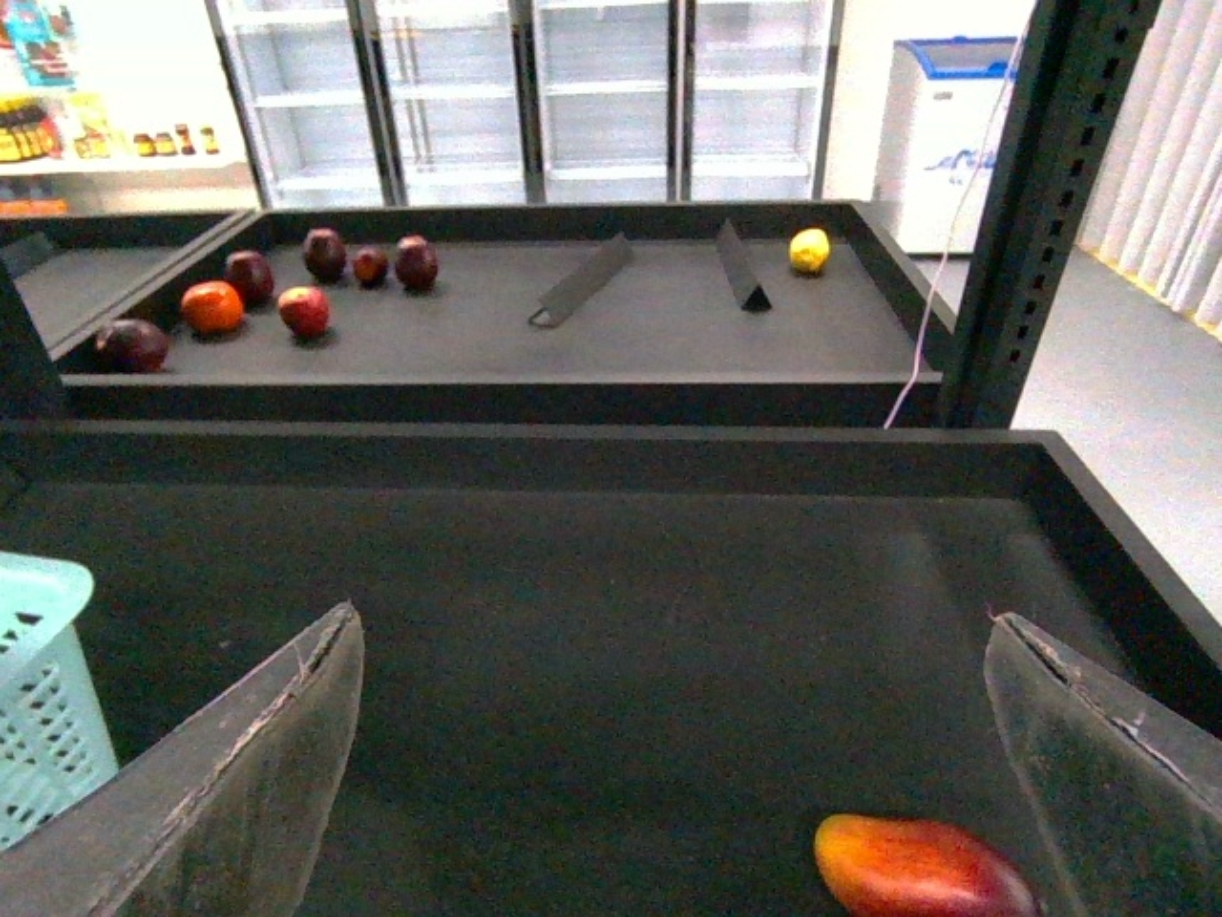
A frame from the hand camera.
(1) depth relative to the camera, the yellow fruit at pixel x=812, y=247 vs the elongated orange-yellow fruit at pixel x=888, y=868: farther or closer?
Solution: farther
(2) At a 55 millimetres opening, is the apple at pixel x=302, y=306 too wide for the gripper fingers? Answer yes or no.
Solution: Yes
(3) In the camera view, which way is the apple from the yellow fruit at pixel x=812, y=247: left or right?
Solution: left
(4) The apple is fixed in place; which horizontal direction should the elongated orange-yellow fruit at pixel x=888, y=868 be shifted to reach it?
Solution: left
(5) If the robot picked up the apple, which way would it have to carry it in the image to reach the elongated orange-yellow fruit at pixel x=888, y=868, down or up?
Solution: down
